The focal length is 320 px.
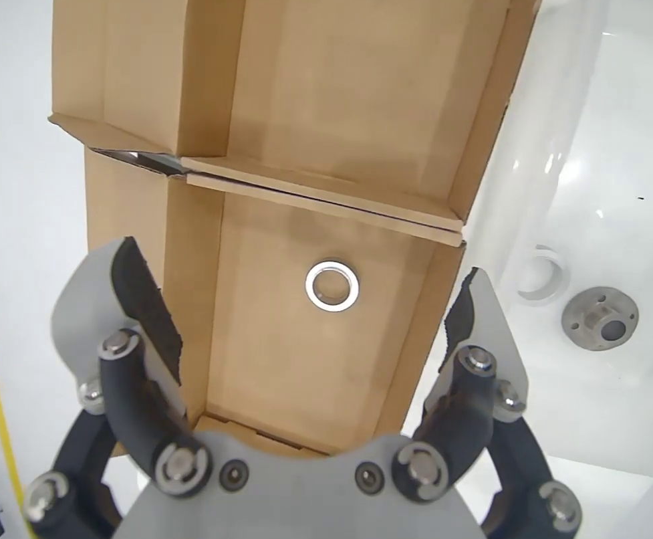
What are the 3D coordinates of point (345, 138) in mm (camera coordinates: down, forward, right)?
(-111, 267, 16)

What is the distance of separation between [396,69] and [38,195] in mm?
1544

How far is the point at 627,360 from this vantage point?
0.941ft

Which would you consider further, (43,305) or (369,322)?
(43,305)

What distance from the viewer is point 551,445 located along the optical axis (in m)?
0.33

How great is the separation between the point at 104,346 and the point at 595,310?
33.1cm

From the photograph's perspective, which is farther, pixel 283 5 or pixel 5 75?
pixel 5 75

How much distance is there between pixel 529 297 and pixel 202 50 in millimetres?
331

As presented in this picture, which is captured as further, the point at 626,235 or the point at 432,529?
the point at 626,235

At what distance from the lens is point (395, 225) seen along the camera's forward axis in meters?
0.22

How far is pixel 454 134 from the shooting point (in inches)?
9.89

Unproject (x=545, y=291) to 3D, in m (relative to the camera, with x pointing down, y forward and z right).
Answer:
(0.018, 0.278, 0.184)

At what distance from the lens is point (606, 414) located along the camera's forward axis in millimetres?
306

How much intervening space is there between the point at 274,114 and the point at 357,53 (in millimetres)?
83

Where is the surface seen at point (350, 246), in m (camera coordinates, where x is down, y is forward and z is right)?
(-0.021, 0.294, 0.022)

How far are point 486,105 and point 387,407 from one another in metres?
0.28

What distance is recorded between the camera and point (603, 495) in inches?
13.41

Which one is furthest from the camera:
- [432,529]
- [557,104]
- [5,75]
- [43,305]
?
[43,305]

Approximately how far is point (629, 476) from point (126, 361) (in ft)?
1.57

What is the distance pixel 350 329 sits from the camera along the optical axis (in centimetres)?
32.1

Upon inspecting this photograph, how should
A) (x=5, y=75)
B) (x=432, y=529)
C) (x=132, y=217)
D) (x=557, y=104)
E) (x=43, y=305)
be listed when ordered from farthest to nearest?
(x=43, y=305) → (x=5, y=75) → (x=132, y=217) → (x=557, y=104) → (x=432, y=529)

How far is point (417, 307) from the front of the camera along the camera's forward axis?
0.982 feet

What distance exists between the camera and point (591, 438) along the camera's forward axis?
1.040 ft
